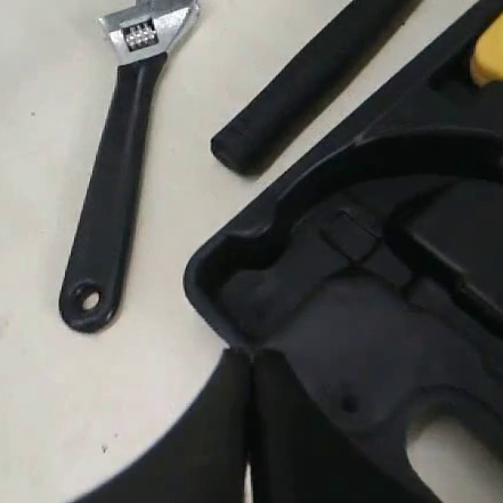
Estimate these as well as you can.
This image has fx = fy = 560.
**If you want to line up with the black toolbox at pixel x=207, y=273, is it a left or a right move?**
Left.

**Still short of the black toolbox at pixel x=207, y=273 after the jaws advance 16 cm straight ahead?**
No.

